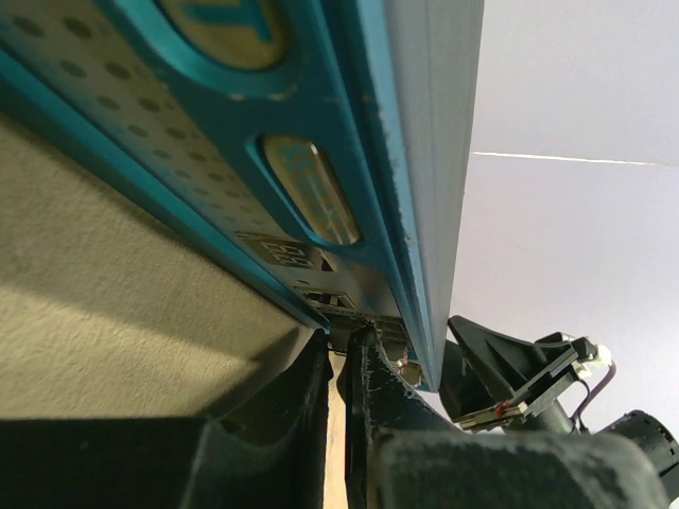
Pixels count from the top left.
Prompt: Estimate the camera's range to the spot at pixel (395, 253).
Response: 68 millimeters

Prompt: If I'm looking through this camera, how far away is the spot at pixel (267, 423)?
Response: 77 millimeters

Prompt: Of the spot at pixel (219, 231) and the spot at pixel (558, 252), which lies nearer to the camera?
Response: The spot at pixel (219, 231)

